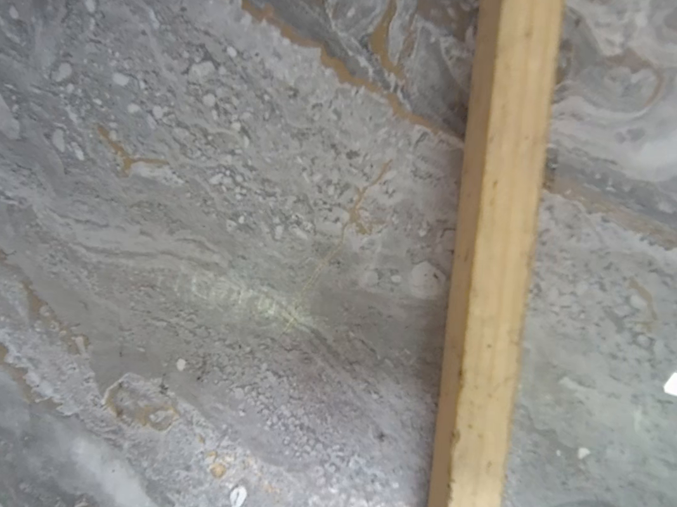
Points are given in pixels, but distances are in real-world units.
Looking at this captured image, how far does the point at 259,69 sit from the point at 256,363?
0.256 ft

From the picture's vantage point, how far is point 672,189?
0.395 ft

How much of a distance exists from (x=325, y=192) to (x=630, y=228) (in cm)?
8.7

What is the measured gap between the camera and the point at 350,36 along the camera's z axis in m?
0.12

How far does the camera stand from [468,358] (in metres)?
0.10

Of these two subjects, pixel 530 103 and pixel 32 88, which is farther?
pixel 32 88

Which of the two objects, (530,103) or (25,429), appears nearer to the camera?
(530,103)

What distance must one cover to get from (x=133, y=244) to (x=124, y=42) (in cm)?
5.1

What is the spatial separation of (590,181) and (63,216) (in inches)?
5.92

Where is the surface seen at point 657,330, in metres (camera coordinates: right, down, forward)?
(0.094, 0.022, 0.122)

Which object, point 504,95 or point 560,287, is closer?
point 504,95

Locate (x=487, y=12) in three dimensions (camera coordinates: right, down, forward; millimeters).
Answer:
(35, -53, 107)

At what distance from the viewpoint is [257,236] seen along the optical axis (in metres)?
0.12

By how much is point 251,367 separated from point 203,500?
0.04m

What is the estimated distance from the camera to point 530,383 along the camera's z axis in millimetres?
124

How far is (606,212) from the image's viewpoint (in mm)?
121

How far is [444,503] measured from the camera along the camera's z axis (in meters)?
0.11

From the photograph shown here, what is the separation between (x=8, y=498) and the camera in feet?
0.43

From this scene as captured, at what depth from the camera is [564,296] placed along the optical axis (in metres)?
0.12

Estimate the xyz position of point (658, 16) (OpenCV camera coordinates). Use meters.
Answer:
(0.085, -0.058, 0.118)

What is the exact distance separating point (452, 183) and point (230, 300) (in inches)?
2.81
